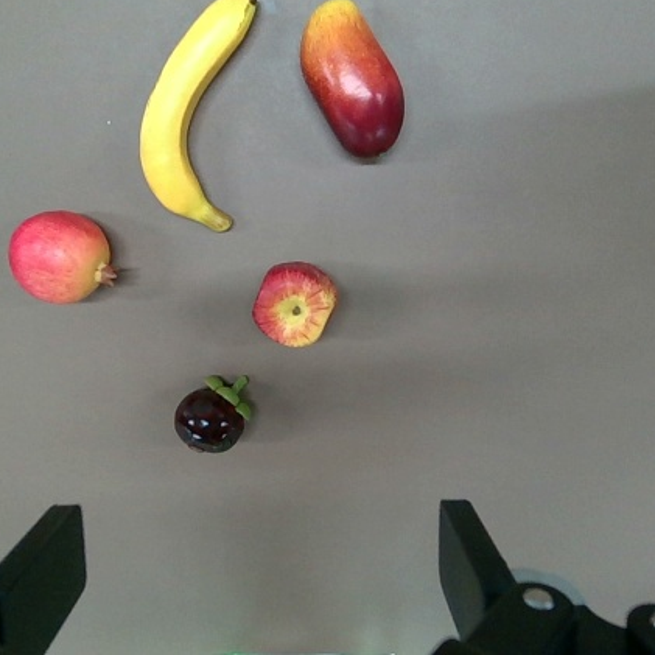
[request] In this photo, which way should my eyes move to go from the apple @ (294, 305) to the banana @ (187, 112), right or left?
[reply] left
[request] Which of the apple @ (294, 305) or the banana @ (187, 112) would come nearer the other if slid rightward in the camera's view?
[reply] the banana
[request] If the photo is cropped starting at the lower edge, would the apple @ (294, 305) be removed before the banana @ (187, 112)?
[reply] yes
